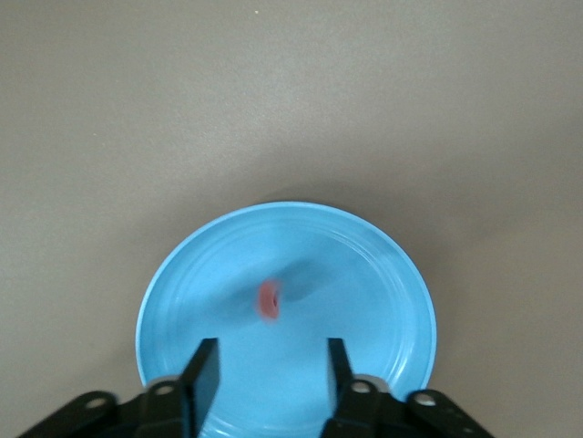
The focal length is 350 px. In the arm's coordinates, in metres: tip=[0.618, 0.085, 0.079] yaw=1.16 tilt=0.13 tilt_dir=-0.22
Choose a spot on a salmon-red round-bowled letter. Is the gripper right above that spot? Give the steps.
Salmon-red round-bowled letter: pixel (271, 299)
Spot straight below the gripper: (276, 290)
Gap right in the picture ≈ -0.004 m
Gap up in the picture ≈ -0.006 m
Picture right, in the arm's axes = (cos(yaw), sin(yaw)) = (cos(1.16), sin(1.16)) = (0.399, 0.917)
Picture up, in the arm's axes = (-sin(yaw), cos(yaw)) = (-0.917, 0.399)
Move = gap right × picture right + gap up × picture up = -0.004 × (0.399, 0.917) + (-0.006) × (-0.917, 0.399) = (0.004, -0.006) m
Target = tip + move = (0.618, 0.085) + (0.004, -0.006) = (0.622, 0.079) m
Distance to move = √(0.004² + (-0.006)²) = 0.007 m
Lined up (within 0.02 m)? 0.007 < 0.02, so yes
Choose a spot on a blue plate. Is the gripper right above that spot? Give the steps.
Blue plate: pixel (364, 284)
Spot straight below the gripper: (276, 290)
Gap right in the picture ≈ 0.060 m
Gap up in the picture ≈ 0.002 m
Picture right, in the arm's axes = (cos(yaw), sin(yaw)) = (cos(1.16), sin(1.16)) = (0.399, 0.917)
Picture up, in the arm's axes = (-sin(yaw), cos(yaw)) = (-0.917, 0.399)
Move = gap right × picture right + gap up × picture up = 0.060 × (0.399, 0.917) + 0.002 × (-0.917, 0.399) = (0.022, 0.056) m
Target = tip + move = (0.618, 0.085) + (0.022, 0.056) = (0.640, 0.141) m
Distance to move = √(0.022² + 0.056²) = 0.060 m
Lined up (within 0.02 m)? 0.060 ≥ 0.02, so no
